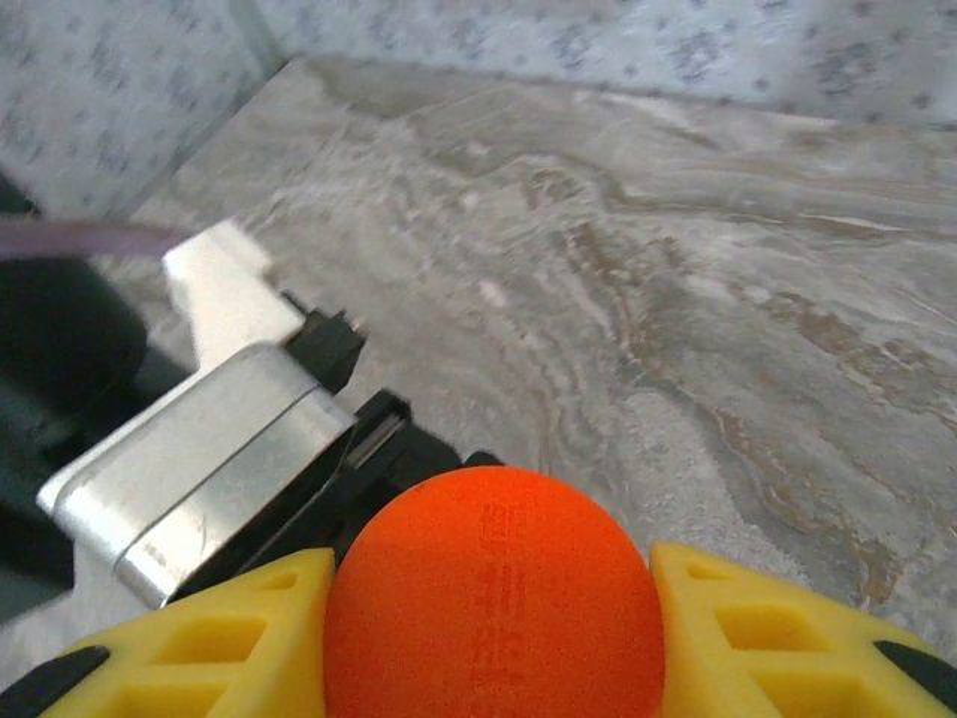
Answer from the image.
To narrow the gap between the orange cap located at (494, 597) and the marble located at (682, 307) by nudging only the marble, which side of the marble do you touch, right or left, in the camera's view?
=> right
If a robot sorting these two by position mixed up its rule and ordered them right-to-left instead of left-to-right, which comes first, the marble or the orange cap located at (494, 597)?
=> the marble
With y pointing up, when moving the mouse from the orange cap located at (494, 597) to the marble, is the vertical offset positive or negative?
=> positive
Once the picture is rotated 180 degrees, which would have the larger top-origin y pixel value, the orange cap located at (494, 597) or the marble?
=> the marble
